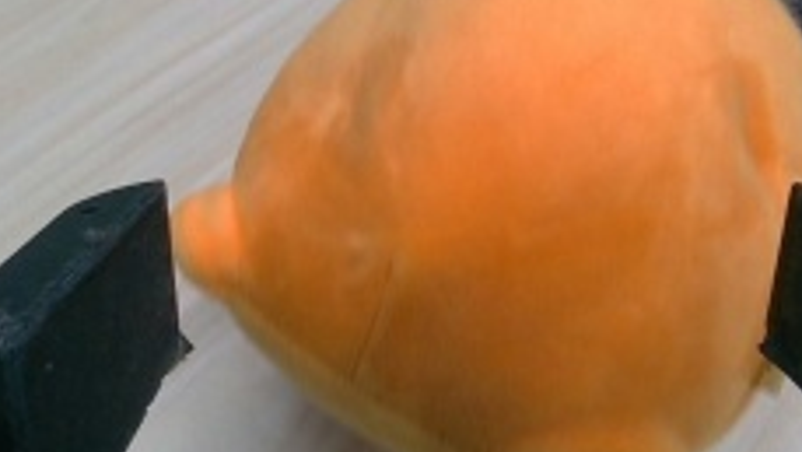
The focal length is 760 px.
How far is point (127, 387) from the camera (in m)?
0.085
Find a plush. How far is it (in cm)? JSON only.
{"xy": [506, 187], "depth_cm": 10.2}
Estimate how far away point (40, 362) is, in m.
0.067
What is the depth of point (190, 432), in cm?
20.1
